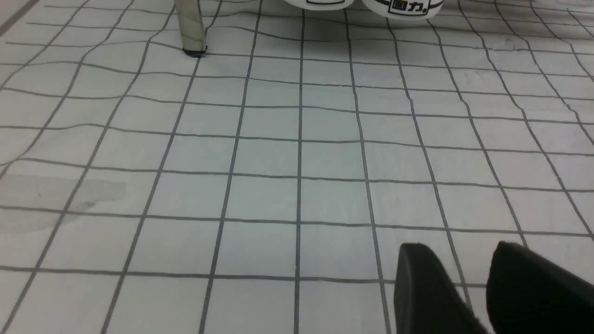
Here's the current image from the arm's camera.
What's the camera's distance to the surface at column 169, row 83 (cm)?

36.1 centimetres

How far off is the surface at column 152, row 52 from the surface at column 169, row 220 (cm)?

20.3 centimetres

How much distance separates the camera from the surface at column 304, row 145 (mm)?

316 millimetres

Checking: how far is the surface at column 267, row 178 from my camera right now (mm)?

289 millimetres

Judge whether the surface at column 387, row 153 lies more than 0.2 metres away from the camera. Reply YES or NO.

YES

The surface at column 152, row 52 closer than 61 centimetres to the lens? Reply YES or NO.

YES

